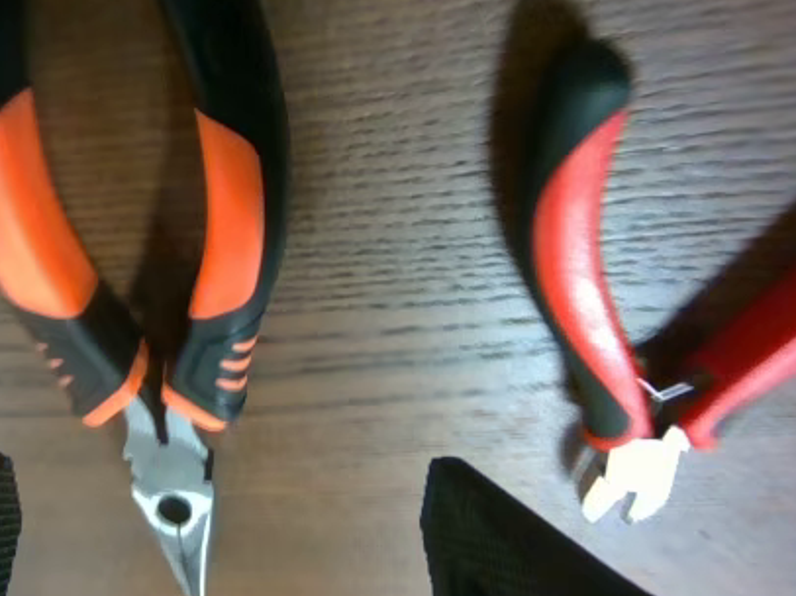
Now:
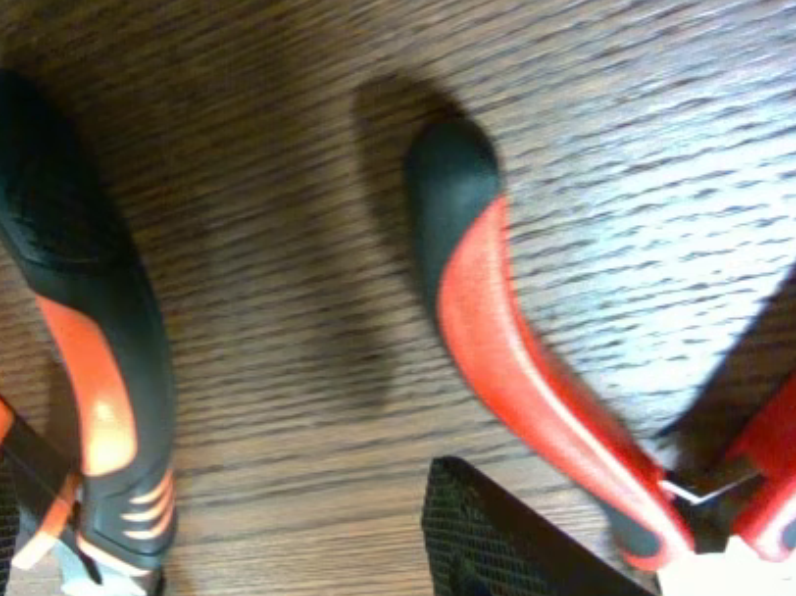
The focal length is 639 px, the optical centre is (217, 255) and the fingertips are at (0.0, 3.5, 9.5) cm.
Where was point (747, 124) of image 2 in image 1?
[792, 92]
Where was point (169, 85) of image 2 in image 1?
out of view
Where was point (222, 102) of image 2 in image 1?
out of view
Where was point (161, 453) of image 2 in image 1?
[261, 308]
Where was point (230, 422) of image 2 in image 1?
[290, 296]
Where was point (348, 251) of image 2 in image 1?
[452, 146]
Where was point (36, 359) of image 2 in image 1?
[119, 208]
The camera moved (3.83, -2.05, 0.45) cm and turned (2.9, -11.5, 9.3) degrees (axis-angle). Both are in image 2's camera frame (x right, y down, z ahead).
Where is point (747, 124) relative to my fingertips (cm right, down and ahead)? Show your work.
Same point in image 1: (792, 92)
Lens distortion: small
With the camera's turn undone = (792, 92) rotated by (-2.9, 11.5, -9.3) degrees = (1021, -30)
Shift in x = 1021 − 747 = 274 px
Pixels from centre = 1021 − 217 = 804 px
Depth = (focal length × move right − pixels from centre × move ahead) / shift = (639 × 3.83 − 804 × 0.45) / 274 = (2447.37 − 361.8) / 274 = 2085.57 / 274 = 7.6 cm
Right of the camera = (x − centre x) × depth / focal length = (747 − 217) × 7.6 / 639 = 6.3 cm
Down from the camera = (y − centre y) × depth / focal length = (124 − 255) × 7.6 / 639 = -1.6 cm
From the fingertips = (right, down, depth) − fingertips = (6.3, -1.6, 7.6) − (0.0, 3.5, 9.5) = (6.3, -5.1, -1.9) cm
Would closing now pinch that exact spot? no
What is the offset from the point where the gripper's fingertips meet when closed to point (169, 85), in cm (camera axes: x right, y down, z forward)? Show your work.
Same point in image 1: out of view, so can't triangulate
Depth ≈ 8.5 cm
Right of the camera = (x − centre x) × depth / focal length = (169 − 217) × 8.5 / 639 = -0.6 cm
Down from the camera = (y − centre y) × depth / focal length = (85 − 255) × 8.5 / 639 = -2.3 cm
From the fingertips = (right, down, depth) − fingertips = (-0.6, -2.3, 8.5) − (0.0, 3.5, 9.5) = (-0.6, -5.8, -1.0) cm
Would closing now pinch that exact spot? no
